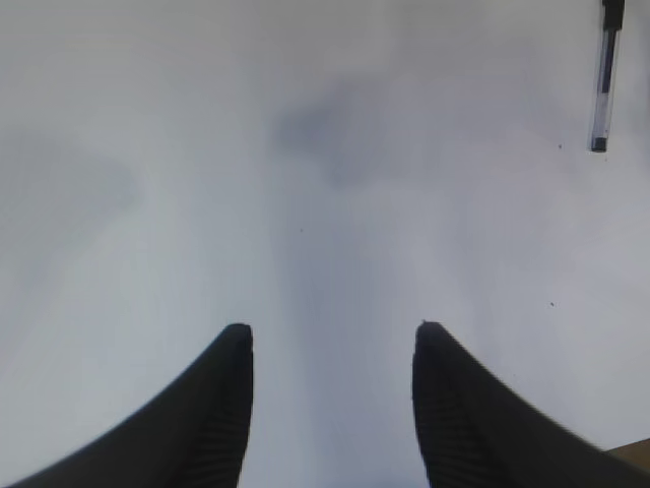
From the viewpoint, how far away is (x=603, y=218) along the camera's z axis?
0.34 meters

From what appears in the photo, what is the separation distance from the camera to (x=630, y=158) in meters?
0.34

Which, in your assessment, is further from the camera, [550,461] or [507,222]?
[507,222]

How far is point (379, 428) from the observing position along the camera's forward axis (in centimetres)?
30.5

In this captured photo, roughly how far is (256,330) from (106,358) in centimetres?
8.2

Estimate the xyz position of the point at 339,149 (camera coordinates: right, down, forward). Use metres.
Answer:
(0.009, -0.047, 0.300)

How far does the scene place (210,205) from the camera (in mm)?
285

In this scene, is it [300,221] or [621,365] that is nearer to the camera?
[300,221]

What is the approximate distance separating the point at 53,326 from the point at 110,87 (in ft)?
0.43

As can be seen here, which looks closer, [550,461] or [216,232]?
[550,461]

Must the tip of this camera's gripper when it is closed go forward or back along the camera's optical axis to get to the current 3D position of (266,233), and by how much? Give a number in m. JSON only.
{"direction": "forward", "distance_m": 0.171}

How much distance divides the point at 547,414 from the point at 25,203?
338 millimetres

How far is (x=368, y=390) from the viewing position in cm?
30.4

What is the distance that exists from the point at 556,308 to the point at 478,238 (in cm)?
7.2

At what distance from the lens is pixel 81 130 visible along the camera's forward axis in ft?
0.89

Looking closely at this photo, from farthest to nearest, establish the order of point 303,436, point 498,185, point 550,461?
point 498,185 > point 303,436 > point 550,461

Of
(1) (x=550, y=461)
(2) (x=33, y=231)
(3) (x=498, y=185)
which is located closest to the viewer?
(1) (x=550, y=461)

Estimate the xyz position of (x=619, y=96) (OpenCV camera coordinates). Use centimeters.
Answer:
(19.8, -8.8, 33.9)

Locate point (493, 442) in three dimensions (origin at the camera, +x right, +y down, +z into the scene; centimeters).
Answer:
(2.4, 3.0, 7.1)

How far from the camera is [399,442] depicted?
1.010 feet

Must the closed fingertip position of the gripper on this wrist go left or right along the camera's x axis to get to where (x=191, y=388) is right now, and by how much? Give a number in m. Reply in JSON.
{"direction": "left", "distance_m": 0.026}

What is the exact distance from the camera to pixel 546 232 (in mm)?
329

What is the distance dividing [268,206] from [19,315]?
0.14 meters

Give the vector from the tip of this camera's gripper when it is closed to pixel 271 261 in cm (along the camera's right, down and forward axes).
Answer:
(-3.4, -1.2, 17.2)

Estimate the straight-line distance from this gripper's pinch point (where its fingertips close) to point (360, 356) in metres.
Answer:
0.19

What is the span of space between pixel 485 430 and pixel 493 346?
10.40 inches

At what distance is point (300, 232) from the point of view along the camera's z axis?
0.969 ft
